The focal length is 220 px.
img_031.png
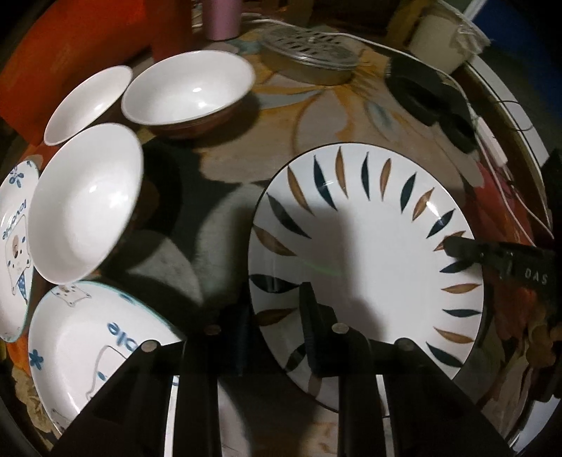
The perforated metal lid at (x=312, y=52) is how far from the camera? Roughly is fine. 18 centimetres
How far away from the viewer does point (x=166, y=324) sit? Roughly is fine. 9 centimetres
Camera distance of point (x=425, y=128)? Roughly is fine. 24 centimetres
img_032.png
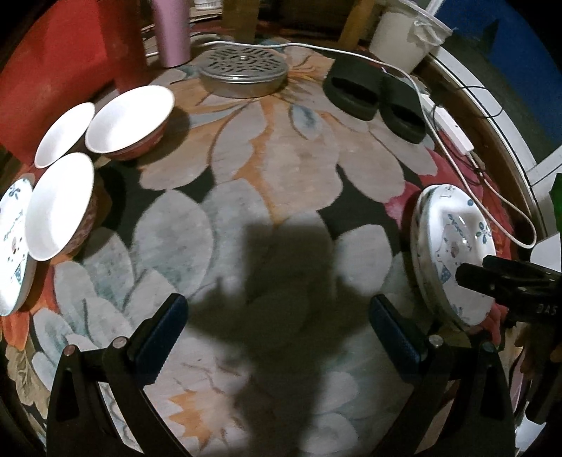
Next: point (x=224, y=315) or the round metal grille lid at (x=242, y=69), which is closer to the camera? point (x=224, y=315)
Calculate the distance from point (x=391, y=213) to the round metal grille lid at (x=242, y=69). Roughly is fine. 27 centimetres
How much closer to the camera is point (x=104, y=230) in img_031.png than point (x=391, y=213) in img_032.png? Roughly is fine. 12 centimetres
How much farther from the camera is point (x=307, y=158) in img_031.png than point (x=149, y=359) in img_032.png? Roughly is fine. 8 centimetres
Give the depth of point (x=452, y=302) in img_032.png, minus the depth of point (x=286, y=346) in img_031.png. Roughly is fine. 9 centimetres
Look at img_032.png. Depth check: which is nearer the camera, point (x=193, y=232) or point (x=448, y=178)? point (x=193, y=232)
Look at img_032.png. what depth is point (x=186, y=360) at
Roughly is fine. 15 centimetres
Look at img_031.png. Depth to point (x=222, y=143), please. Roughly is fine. 17 centimetres
